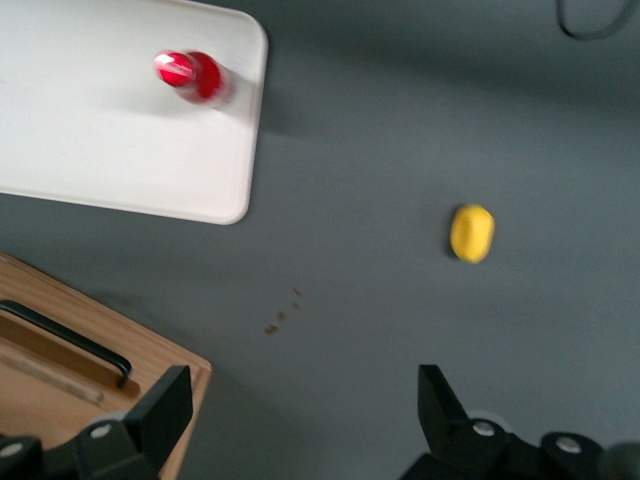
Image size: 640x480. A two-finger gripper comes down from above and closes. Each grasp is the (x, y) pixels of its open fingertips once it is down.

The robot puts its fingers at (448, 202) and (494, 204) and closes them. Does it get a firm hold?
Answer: No

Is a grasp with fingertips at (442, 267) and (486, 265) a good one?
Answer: No

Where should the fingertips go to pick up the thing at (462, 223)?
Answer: [[443, 230], [493, 235]]

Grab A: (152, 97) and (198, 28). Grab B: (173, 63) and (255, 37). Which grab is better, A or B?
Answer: A

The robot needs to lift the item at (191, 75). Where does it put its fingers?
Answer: [[182, 107], [204, 46]]

